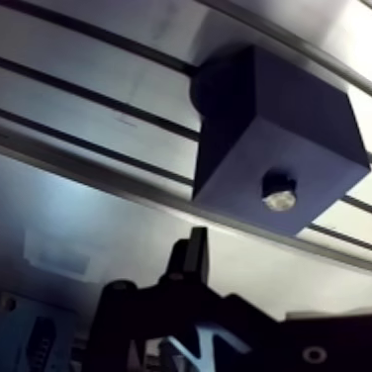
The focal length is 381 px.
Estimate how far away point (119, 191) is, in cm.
31.1
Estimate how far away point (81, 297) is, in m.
0.48
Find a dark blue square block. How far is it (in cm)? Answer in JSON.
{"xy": [272, 148], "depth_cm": 18.8}
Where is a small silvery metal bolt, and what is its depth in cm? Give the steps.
Pixel: (279, 196)
Opposite edges: (262, 201), (295, 201)
Size in pixels = 295 - 262 = 33 px
True size ≈ 1.8 cm
Depth = focal length × true size / size in pixels = 381 × 1.8 / 33 = 20.8 cm
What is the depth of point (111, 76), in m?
0.24
